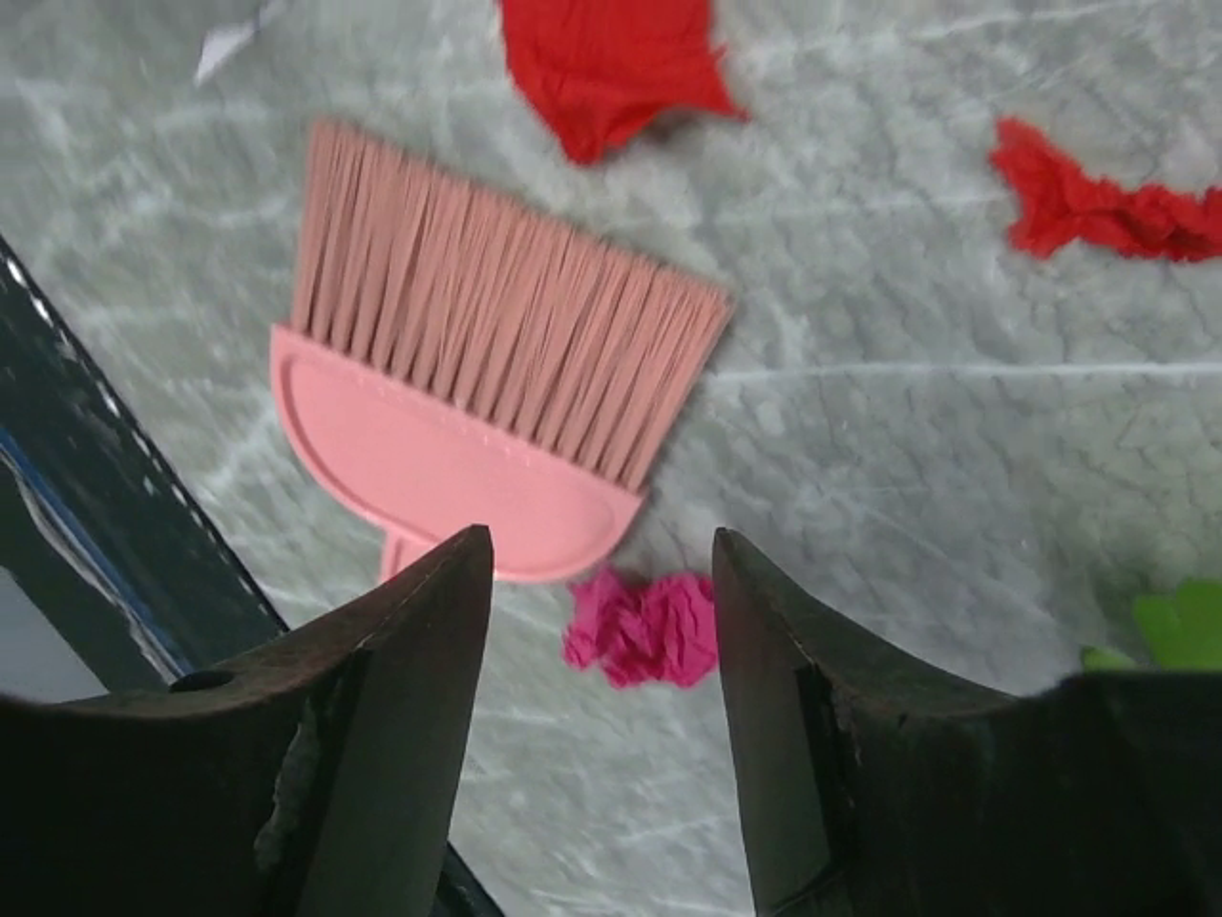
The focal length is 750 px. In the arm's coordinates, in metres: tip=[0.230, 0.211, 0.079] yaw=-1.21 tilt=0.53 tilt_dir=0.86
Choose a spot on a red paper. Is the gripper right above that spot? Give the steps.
Red paper: at (600, 67)
Where the gripper would land: (668, 435)
Error right in the picture ≈ -0.016 m
Error up in the picture ≈ 0.088 m
Picture right, in the arm's axes = (cos(yaw), sin(yaw)) = (cos(-1.21), sin(-1.21)) = (0.353, -0.936)
Picture up, in the arm's axes = (-sin(yaw), cos(yaw)) = (0.936, 0.353)
Move = error right × picture right + error up × picture up = -0.016 × (0.353, -0.936) + 0.088 × (0.936, 0.353) = (0.077, 0.046) m
Goal = tip + move = (0.230, 0.211) + (0.077, 0.046) = (0.307, 0.257) m
Distance to move = √(0.077² + 0.046²) = 0.090 m
Lined up (within 0.02 m)? 0.090 ≥ 0.02, so no
